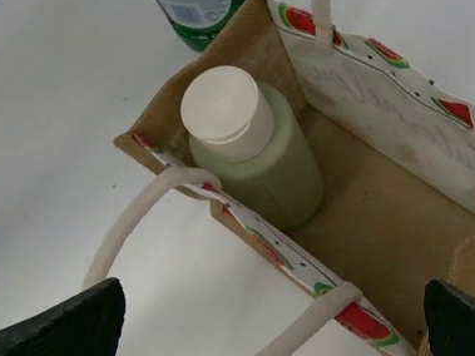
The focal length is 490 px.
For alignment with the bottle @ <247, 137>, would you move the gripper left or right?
left
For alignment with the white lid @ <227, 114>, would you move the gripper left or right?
left
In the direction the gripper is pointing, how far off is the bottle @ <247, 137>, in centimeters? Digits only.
13.6
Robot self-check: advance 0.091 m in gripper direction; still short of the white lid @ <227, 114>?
Yes
